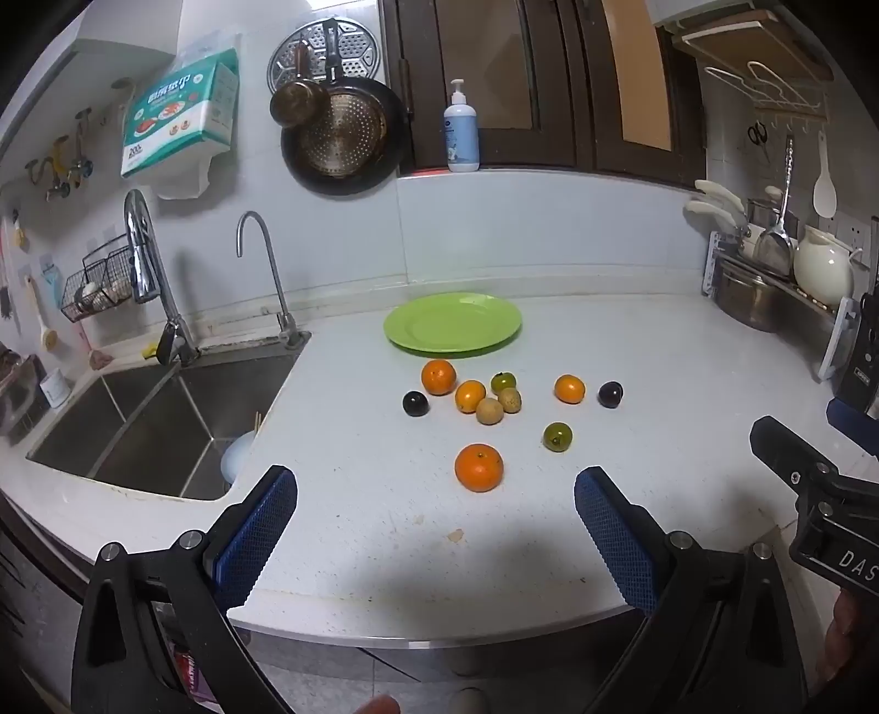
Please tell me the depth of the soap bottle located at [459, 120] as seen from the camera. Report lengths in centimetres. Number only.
47.2
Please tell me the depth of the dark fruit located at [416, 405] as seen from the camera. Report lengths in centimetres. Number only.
36.1
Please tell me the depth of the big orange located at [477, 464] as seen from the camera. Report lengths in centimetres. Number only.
26.5
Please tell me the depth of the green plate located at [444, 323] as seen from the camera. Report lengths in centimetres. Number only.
55.5
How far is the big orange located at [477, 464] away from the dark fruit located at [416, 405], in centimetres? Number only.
11.7
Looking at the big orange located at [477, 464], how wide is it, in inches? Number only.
1.6
